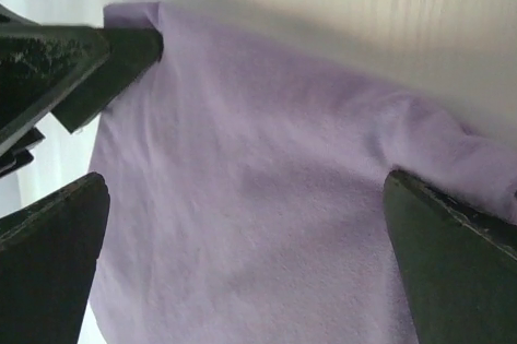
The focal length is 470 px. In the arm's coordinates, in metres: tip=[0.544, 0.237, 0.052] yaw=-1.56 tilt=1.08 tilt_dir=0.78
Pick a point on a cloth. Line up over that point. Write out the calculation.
Cloth: at (260, 230)
Going straight down, the gripper lands at: (318, 161)
Gap right in the image ≈ -0.030 m
Gap up in the image ≈ -0.037 m
Image right, in the arm's axes = (cos(yaw), sin(yaw)) = (cos(-1.56), sin(-1.56)) = (0.011, -1.000)
Image up, in the arm's axes = (-sin(yaw), cos(yaw)) = (1.000, 0.011)
Move = gap right · image right + gap up · image up = -0.030 · (0.011, -1.000) + (-0.037) · (1.000, 0.011) = (-0.037, 0.030) m
Target = tip + move = (0.544, 0.237) + (-0.037, 0.030) = (0.507, 0.267) m
Distance to move = √((-0.037)² + 0.030²) = 0.048 m
Lined up before moving (within 0.02 m)? 0.048 ≥ 0.02, so no
